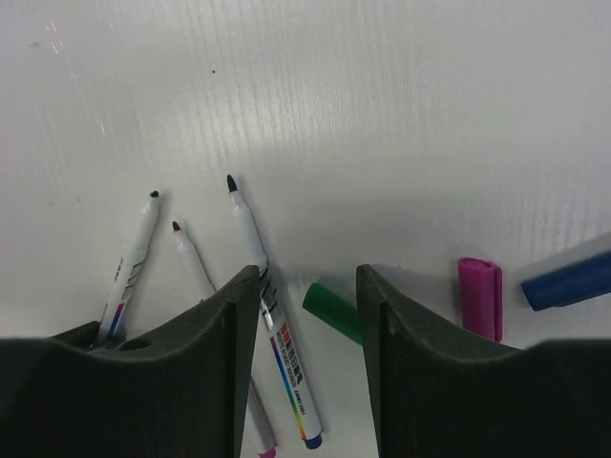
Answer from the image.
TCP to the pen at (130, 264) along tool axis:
21 mm
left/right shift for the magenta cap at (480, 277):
59 mm right
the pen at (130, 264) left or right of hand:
left
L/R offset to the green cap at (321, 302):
5 mm right
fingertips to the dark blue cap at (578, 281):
93 mm
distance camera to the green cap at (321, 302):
155 mm
